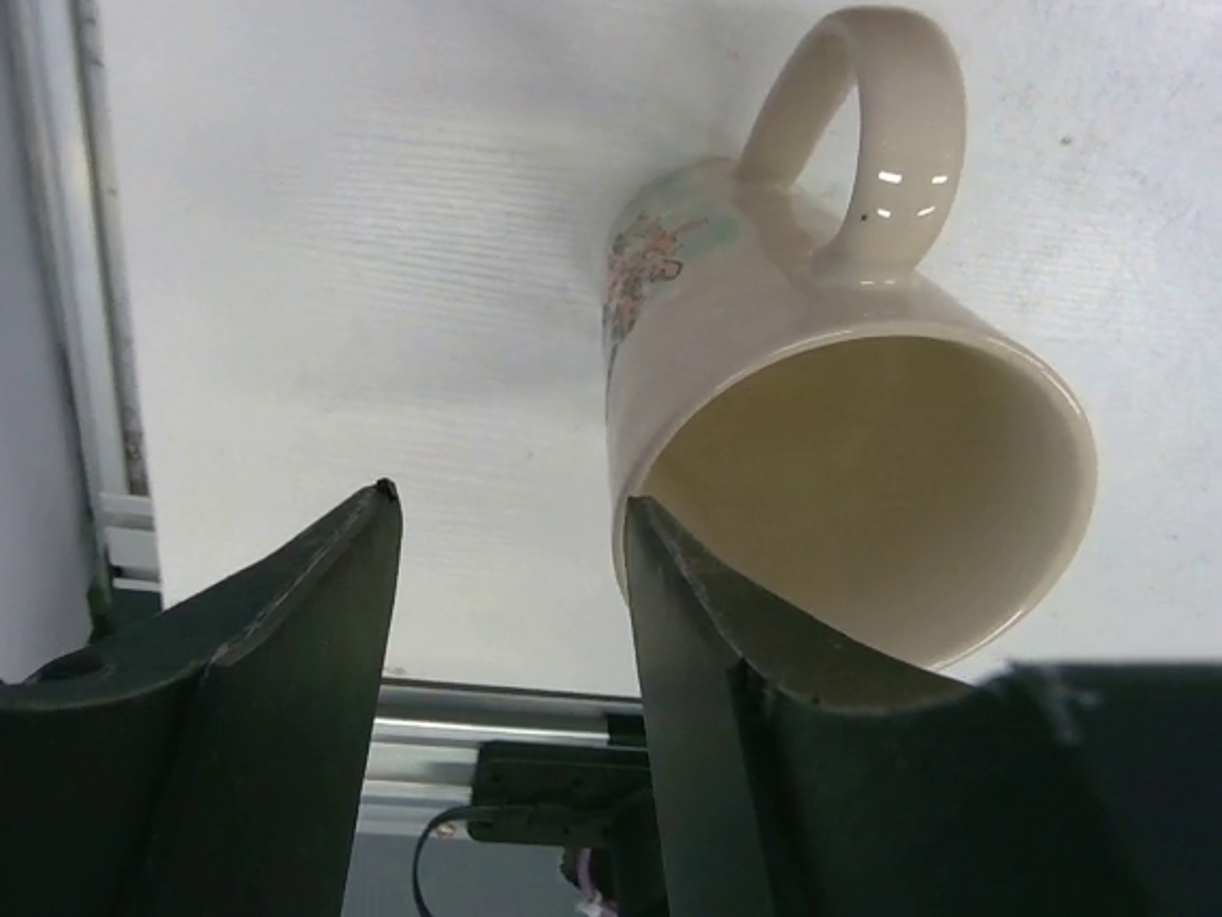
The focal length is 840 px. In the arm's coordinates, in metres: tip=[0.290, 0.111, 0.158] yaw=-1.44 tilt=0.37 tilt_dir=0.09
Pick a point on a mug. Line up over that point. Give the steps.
Mug: at (869, 453)
Going straight down, the gripper lands at: (519, 248)
Offset right in the picture ≈ 0.091 m
Offset up in the picture ≈ -0.027 m
Picture right, in the arm's axes = (cos(yaw), sin(yaw)) = (cos(-1.44), sin(-1.44)) = (0.130, -0.991)
Picture up, in the arm's axes = (-sin(yaw), cos(yaw)) = (0.991, 0.130)
Move = offset right × picture right + offset up × picture up = 0.091 × (0.130, -0.991) + (-0.027) × (0.991, 0.130) = (-0.015, -0.094) m
New position = tip + move = (0.290, 0.111) + (-0.015, -0.094) = (0.275, 0.017) m
Distance to move = √((-0.015)² + (-0.094)²) = 0.095 m
Already lined up (within 0.02 m)? 0.095 ≥ 0.02, so no
